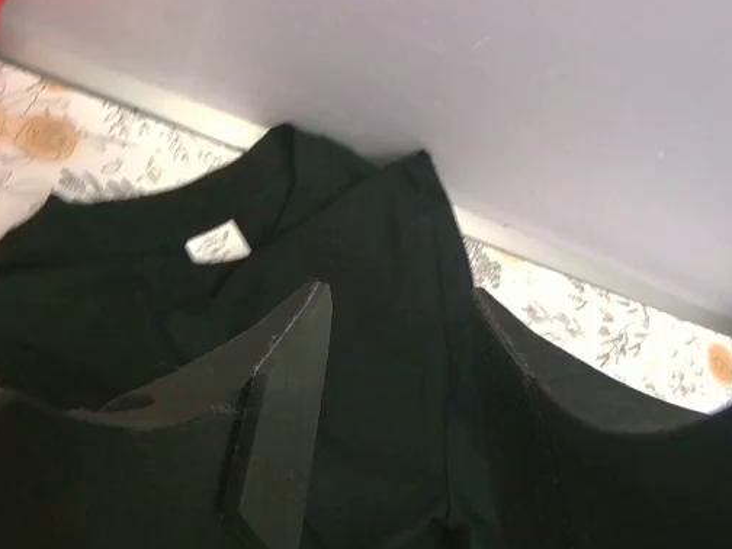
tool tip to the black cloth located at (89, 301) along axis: 3in
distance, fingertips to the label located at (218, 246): 8in
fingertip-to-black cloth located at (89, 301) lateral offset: Left by 6in
